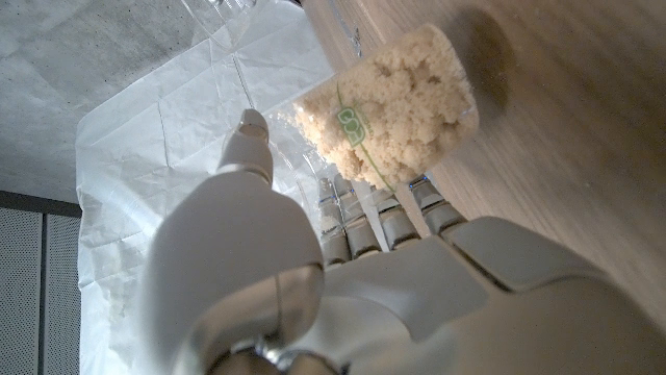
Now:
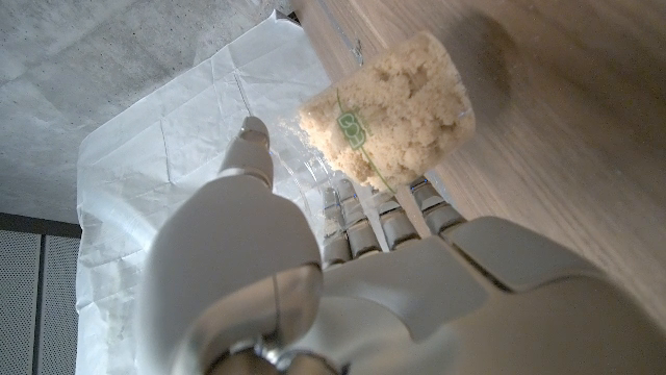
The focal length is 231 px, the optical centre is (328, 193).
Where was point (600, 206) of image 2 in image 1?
[571, 214]
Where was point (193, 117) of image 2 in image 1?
[191, 100]
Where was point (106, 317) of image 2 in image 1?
[108, 295]
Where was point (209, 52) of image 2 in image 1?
[208, 32]
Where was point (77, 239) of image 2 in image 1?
[78, 218]
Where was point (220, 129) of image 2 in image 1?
[218, 113]
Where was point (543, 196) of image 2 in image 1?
[522, 200]
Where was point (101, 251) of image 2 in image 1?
[101, 232]
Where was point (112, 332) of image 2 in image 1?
[114, 310]
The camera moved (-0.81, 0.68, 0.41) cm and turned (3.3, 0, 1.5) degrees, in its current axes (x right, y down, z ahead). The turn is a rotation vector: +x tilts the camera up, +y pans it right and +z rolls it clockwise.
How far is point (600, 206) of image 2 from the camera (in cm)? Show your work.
Match in image 1: (571, 214)
Lens distortion: small
Without the rotation = (571, 214) rotated by (-3.3, 0, -1.5) degrees = (573, 221)
Shift in x = 573 - 600 = -27 px
Pixels from centre = 573 - 328 = 245 px
Depth = (focal length * move right - pixels from centre * move ahead) / shift = (231 * (-0.81) - 245 * 0.41) / (-27) = (-187.11 - 100.45) / (-27) = -287.56 / (-27) = 10.7 cm
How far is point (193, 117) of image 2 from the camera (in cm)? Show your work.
Match in image 1: (191, 100)
Lens distortion: small, but non-square pixels can throw off triangulation
Depth by eye ~ 76.7 cm
